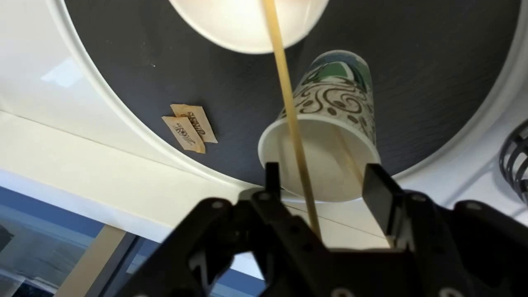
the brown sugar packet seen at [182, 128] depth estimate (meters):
0.404
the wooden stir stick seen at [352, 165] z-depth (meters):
0.227
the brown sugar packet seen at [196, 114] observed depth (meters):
0.378
